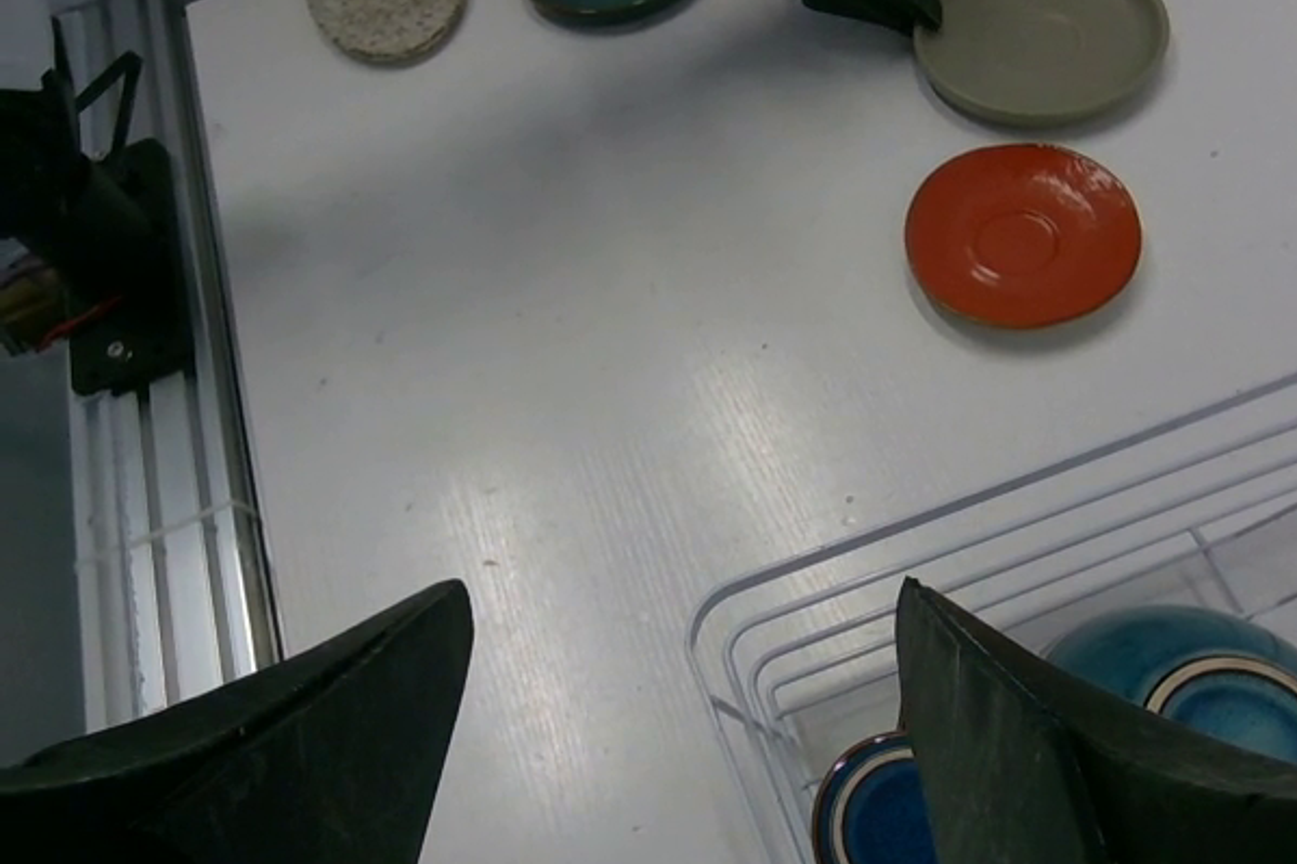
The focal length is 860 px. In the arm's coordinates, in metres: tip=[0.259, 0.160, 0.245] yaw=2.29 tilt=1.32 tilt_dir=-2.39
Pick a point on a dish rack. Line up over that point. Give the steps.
Dish rack: at (1243, 507)
Going straight down, the gripper lands at: (776, 778)
Error right in the image ≈ 0.215 m
Error up in the image ≈ 0.113 m
Image right, in the arm's axes = (cos(yaw), sin(yaw)) = (cos(2.29), sin(2.29)) = (-0.659, 0.752)
Image up, in the arm's axes = (-sin(yaw), cos(yaw)) = (-0.752, -0.659)
Move = error right × image right + error up × image up = 0.215 × (-0.659, 0.752) + 0.113 × (-0.752, -0.659) = (-0.227, 0.087) m
Goal = tip + move = (0.259, 0.160) + (-0.227, 0.087) = (0.032, 0.247) m
Distance to move = √((-0.227)² + 0.087²) = 0.243 m
Lined up already (within 0.02 m)? 0.243 ≥ 0.02, so no
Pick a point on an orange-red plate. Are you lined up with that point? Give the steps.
Orange-red plate: at (1023, 232)
Going straight down, the gripper lands at: (776, 778)
Error right in the image ≈ 0.139 m
Error up in the image ≈ 0.271 m
Image right, in the arm's axes = (cos(yaw), sin(yaw)) = (cos(2.29), sin(2.29)) = (-0.659, 0.752)
Image up, in the arm's axes = (-sin(yaw), cos(yaw)) = (-0.752, -0.659)
Move = error right × image right + error up × image up = 0.139 × (-0.659, 0.752) + 0.271 × (-0.752, -0.659) = (-0.295, -0.074) m
Goal = tip + move = (0.259, 0.160) + (-0.295, -0.074) = (-0.036, 0.086) m
Distance to move = √((-0.295)² + (-0.074)²) = 0.304 m
Lined up (within 0.02 m)? 0.304 ≥ 0.02, so no
